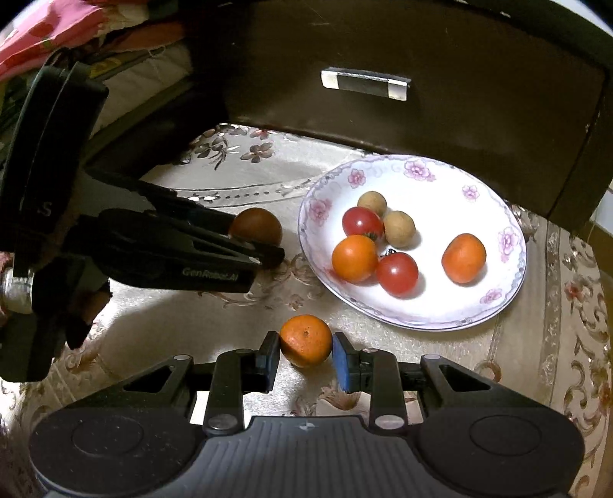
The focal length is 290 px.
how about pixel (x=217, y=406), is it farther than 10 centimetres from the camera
no
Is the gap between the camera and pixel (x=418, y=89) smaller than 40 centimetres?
yes
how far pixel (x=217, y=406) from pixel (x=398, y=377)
5.0 centimetres
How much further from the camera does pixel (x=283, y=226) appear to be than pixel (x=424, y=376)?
16.8 centimetres
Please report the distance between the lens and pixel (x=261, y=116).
34.1 centimetres
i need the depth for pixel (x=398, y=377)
7.5 centimetres
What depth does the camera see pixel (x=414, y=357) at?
16.8 centimetres
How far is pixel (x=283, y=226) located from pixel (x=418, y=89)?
18.5 centimetres
